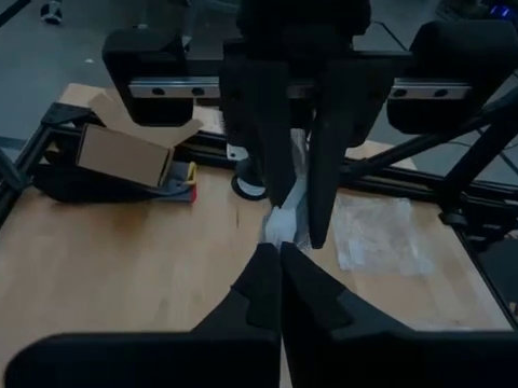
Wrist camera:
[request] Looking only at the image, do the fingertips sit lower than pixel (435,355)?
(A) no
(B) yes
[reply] (A) no
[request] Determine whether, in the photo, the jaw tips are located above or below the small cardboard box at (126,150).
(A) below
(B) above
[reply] (A) below
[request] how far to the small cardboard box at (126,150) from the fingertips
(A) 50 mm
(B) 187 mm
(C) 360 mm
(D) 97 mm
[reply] (C) 360 mm
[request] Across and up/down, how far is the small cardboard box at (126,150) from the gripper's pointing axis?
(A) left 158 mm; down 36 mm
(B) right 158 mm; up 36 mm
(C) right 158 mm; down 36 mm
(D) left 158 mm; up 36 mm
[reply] (A) left 158 mm; down 36 mm
